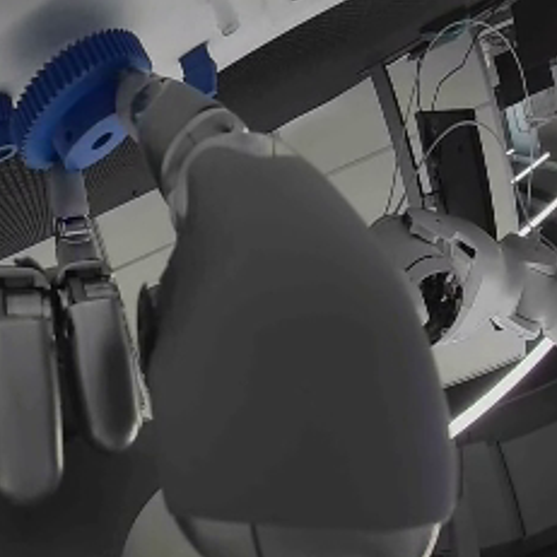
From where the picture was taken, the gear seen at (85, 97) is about 10 cm away.
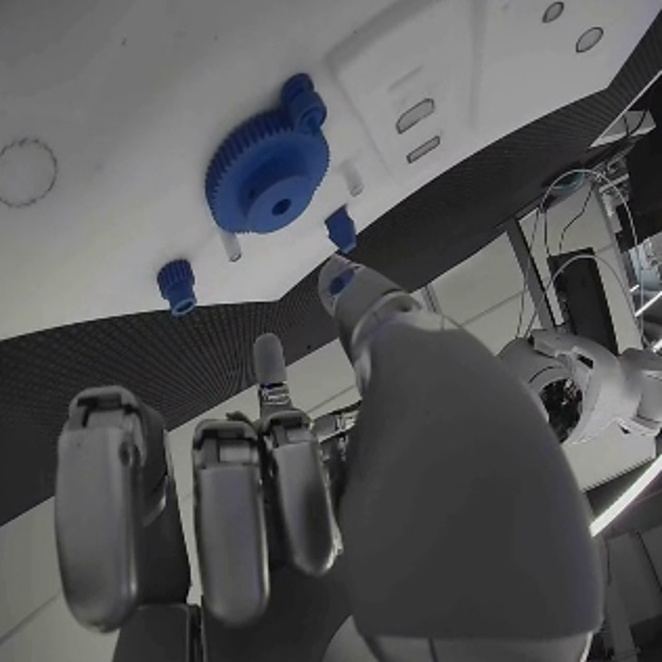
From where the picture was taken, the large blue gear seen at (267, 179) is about 12 cm away.
